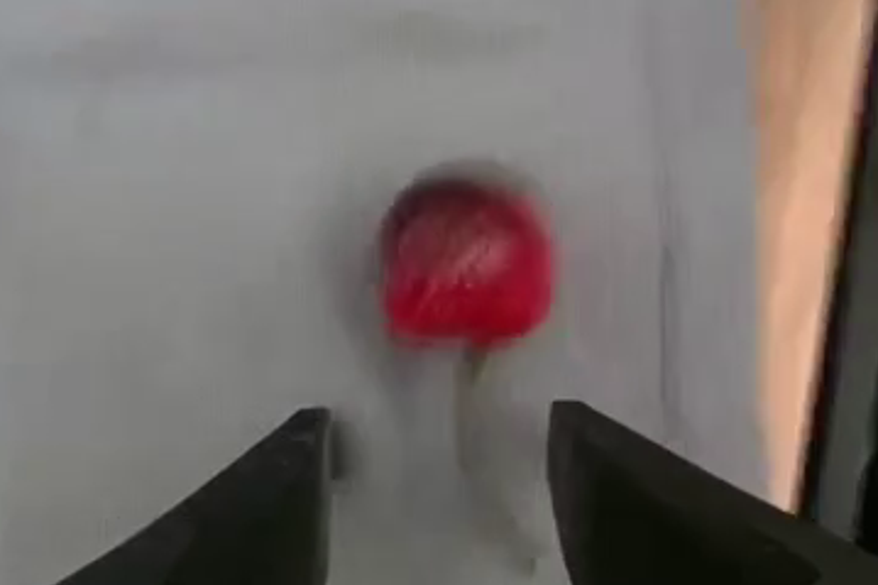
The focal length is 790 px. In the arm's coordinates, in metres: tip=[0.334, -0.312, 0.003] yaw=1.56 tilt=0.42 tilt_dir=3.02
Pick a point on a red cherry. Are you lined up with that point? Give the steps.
Red cherry: pixel (465, 241)
Spot straight below the gripper: (429, 434)
Offset right in the picture ≈ 0.004 m
Offset up in the picture ≈ 0.027 m
Picture right, in the arm's axes = (cos(yaw), sin(yaw)) = (cos(1.56), sin(1.56)) = (0.011, 1.000)
Picture up, in the arm's axes = (-sin(yaw), cos(yaw)) = (-1.000, 0.011)
Move = offset right × picture right + offset up × picture up = 0.004 × (0.011, 1.000) + 0.027 × (-1.000, 0.011) = (-0.027, 0.004) m
Target = tip + move = (0.334, -0.312) + (-0.027, 0.004) = (0.307, -0.308) m
Length of the move = √((-0.027)² + 0.004²) = 0.027 m
Lined up (within 0.02 m)? 0.027 ≥ 0.02, so no
